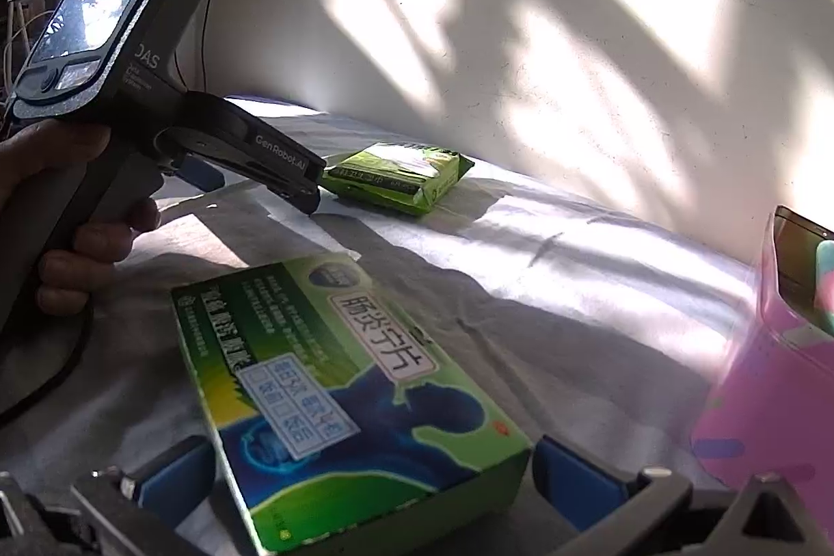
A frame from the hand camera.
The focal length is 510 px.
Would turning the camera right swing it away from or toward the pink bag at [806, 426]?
toward

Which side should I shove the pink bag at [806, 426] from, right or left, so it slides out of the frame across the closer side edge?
left

